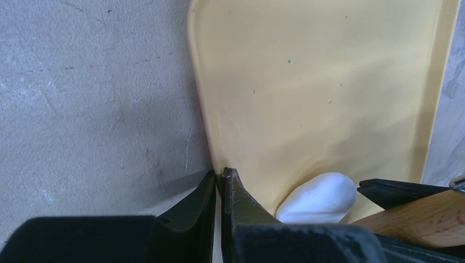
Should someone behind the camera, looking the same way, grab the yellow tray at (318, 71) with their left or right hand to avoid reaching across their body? Right.
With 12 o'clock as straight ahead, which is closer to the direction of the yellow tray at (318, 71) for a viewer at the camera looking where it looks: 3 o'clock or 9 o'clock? 3 o'clock.
